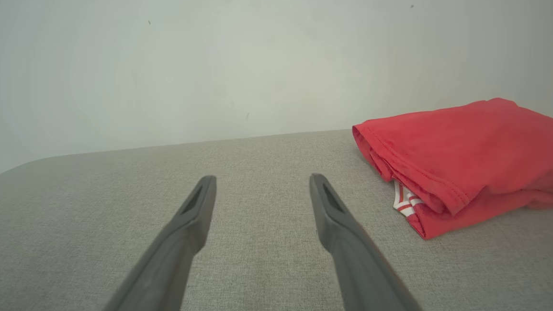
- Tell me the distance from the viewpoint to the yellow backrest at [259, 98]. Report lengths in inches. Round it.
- I can't spot any yellow backrest.
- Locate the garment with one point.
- [467, 148]
